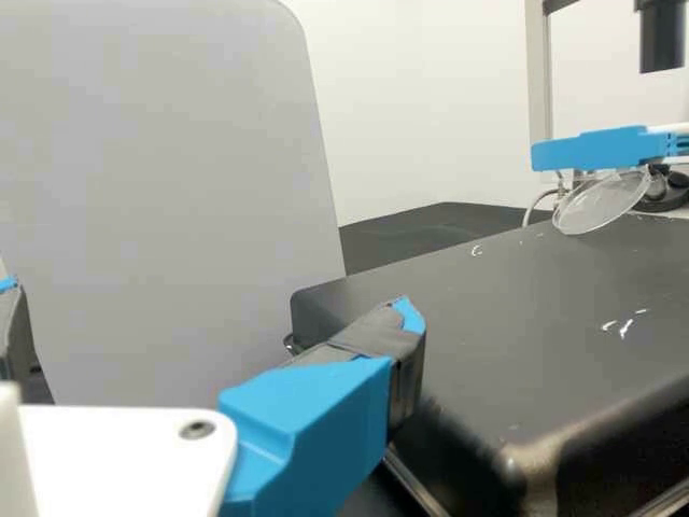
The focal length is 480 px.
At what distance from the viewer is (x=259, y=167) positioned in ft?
1.355

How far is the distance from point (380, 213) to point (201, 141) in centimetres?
100.9

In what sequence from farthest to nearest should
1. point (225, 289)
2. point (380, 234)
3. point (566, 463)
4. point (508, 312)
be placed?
point (380, 234), point (225, 289), point (508, 312), point (566, 463)

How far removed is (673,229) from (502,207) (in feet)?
2.721

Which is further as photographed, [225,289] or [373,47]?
[373,47]

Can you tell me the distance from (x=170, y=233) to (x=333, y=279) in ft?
0.511

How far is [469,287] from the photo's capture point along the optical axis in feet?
1.165

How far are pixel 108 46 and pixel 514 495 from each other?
37.0 centimetres

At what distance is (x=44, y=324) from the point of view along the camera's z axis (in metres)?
0.346

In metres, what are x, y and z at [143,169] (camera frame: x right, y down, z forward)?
(-0.150, -0.069, 0.368)

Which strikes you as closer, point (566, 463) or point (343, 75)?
point (566, 463)

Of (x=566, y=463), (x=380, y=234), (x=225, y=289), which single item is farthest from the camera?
(x=380, y=234)

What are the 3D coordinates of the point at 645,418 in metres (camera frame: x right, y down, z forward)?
(0.124, 0.065, 0.200)

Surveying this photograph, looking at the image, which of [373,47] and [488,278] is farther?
[373,47]

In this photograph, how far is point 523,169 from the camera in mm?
1200

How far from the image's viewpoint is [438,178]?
4.717ft

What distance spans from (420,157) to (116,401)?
1.185 metres

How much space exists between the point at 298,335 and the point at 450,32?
114.6cm

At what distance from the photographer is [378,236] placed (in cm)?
113.8

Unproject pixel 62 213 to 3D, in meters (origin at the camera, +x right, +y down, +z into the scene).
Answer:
(-0.197, -0.033, 0.345)

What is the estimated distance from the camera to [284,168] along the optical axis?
42.4 cm

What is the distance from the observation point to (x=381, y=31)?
1294 millimetres

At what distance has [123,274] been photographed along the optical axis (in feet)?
1.210
